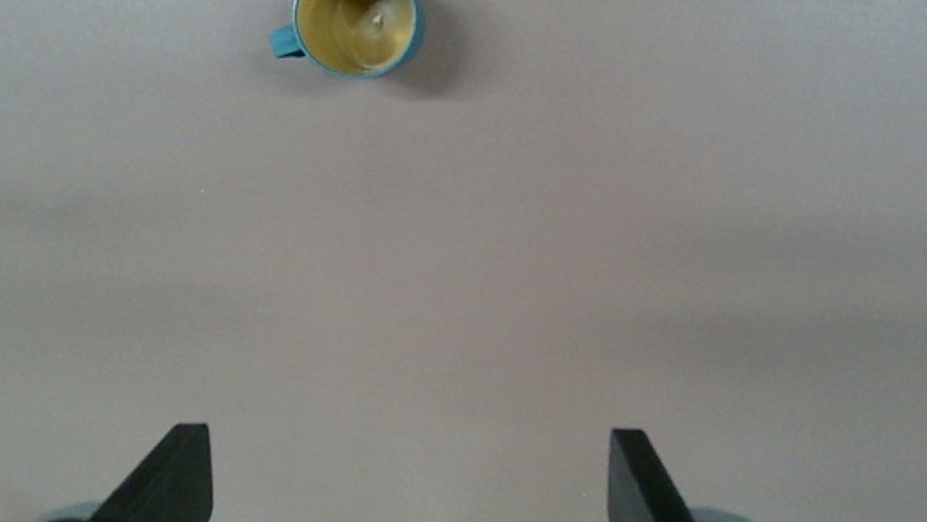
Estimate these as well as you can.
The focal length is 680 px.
What distance along the pointing axis separates the jaws from the cup in m?
approx. 0.400 metres

In the tool frame, what's the up-or-down component of the offset to the cup from the tool axis in m?
up by 0.151 metres

Which way should the end effector shift to line up with the cup, left or right?
left

